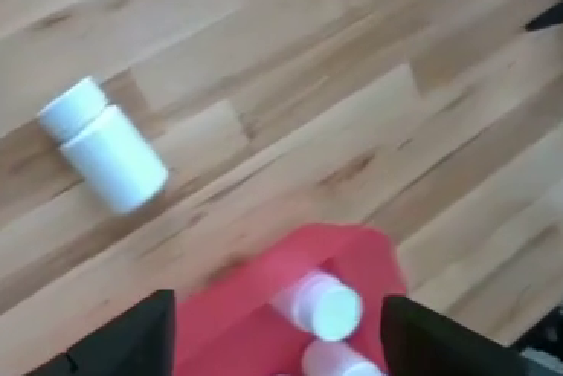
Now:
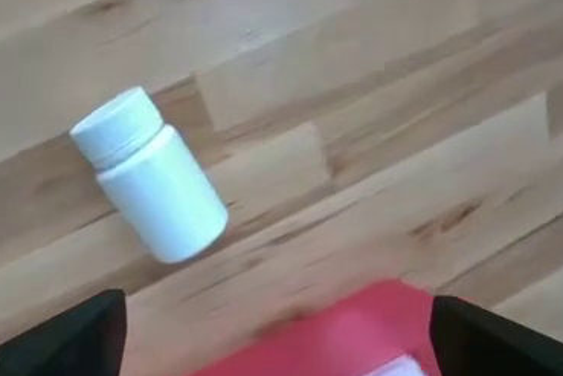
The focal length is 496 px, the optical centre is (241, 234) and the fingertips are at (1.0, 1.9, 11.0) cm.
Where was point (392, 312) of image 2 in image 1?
[317, 248]
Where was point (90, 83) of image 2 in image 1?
[46, 79]
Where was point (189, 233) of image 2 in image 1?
[140, 184]
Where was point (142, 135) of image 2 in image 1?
[93, 111]
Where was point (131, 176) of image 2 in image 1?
[86, 145]
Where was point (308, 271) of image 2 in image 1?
[243, 221]
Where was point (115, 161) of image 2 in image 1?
[71, 133]
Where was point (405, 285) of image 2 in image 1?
[325, 226]
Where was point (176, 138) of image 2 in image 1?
[119, 115]
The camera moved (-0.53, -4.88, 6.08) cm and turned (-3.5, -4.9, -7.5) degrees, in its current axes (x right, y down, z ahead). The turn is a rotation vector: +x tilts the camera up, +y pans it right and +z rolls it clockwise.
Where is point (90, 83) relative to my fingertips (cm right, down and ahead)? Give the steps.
Match in image 1: (46, 79)
Lens distortion: small
Without the rotation = (46, 79) rotated by (3.5, 4.9, 7.5) degrees = (113, 28)
Shift in y = 28 - 83 = -55 px
Pixels from centre = 28 - 234 = -206 px
Depth = (focal length * move down - pixels from centre * move ahead) / shift = (496 * (-4.88) - (-206) * 6.08) / (-55) = (-2420.48 - (-1252.48)) / (-55) = -1168 / (-55) = 21.2 cm
Right of the camera = (x - centre x) * depth / focal length = (90 - 241) * 21.2 / 496 = -6.5 cm
Down from the camera = (y - centre y) * depth / focal length = (83 - 234) * 21.2 / 496 = -6.5 cm
Offset = (right, down, depth) - fingertips = (-6.5, -6.5, 21.2) - (1.0, 1.9, 11.0) = (-7.5, -8.4, 10.2) cm
Between the fingers? no
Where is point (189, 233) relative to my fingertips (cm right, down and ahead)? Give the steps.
Match in image 1: (140, 184)
Lens distortion: small
Without the rotation = (140, 184) rotated by (3.5, 4.9, 7.5) degrees = (192, 144)
Shift in y = 144 - 233 = -89 px
Pixels from centre = 144 - 234 = -90 px
Depth = (focal length * move down - pixels from centre * move ahead) / shift = (496 * (-4.88) - (-90) * 6.08) / (-89) = (-2420.48 - (-547.2)) / (-89) = -1873.28 / (-89) = 21.0 cm
Right of the camera = (x - centre x) * depth / focal length = (189 - 241) * 21.0 / 496 = -2.2 cm
Down from the camera = (y - centre y) * depth / focal length = (233 - 234) * 21.0 / 496 = 0.0 cm
Offset = (right, down, depth) - fingertips = (-2.2, 0.0, 21.0) - (1.0, 1.9, 11.0) = (-3.2, -1.9, 10.0) cm
Between the fingers? no
